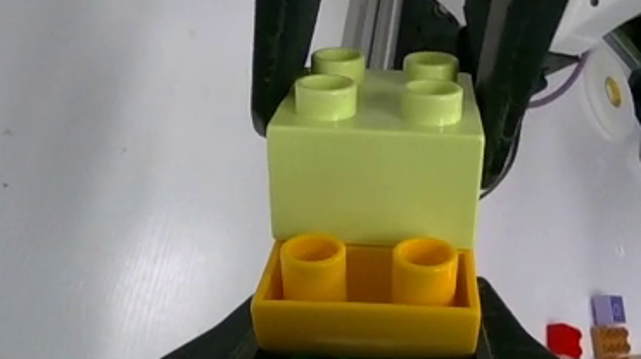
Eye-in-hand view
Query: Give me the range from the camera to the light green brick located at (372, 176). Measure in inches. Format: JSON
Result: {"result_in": 4.0}
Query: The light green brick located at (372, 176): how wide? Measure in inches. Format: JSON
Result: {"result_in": 1.2}
